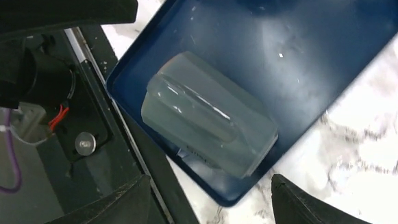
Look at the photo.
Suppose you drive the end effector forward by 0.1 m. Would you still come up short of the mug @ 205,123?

No

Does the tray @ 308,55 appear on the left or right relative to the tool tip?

Right

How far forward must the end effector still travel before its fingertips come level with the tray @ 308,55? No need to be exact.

0.17 m

